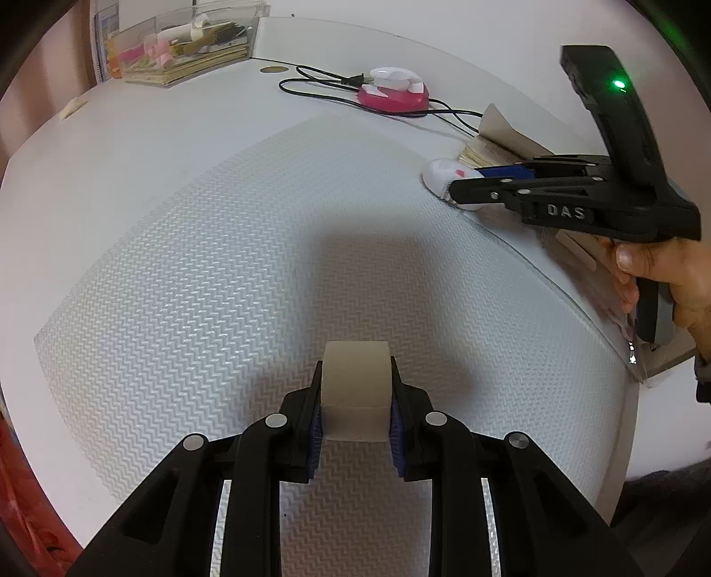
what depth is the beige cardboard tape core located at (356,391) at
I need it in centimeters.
approximately 9.2 cm

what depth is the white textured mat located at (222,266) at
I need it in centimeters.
approximately 14.4 cm

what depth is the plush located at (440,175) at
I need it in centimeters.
approximately 18.4 cm

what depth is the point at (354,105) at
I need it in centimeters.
approximately 27.1 cm

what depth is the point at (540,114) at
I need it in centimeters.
approximately 21.7 cm

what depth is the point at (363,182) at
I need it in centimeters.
approximately 19.7 cm

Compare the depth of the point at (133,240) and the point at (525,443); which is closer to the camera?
the point at (525,443)

